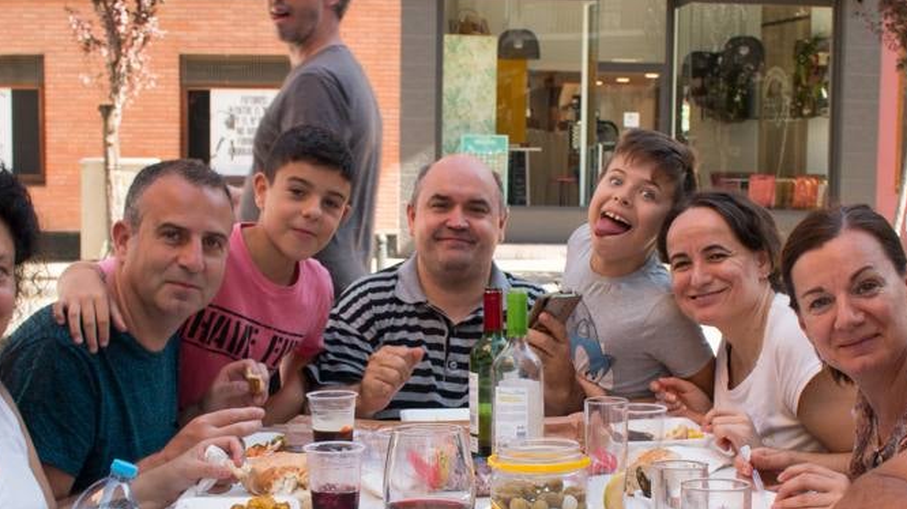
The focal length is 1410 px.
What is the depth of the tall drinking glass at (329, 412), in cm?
320.7
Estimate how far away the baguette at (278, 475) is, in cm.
308.4
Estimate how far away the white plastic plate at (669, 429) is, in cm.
376.2
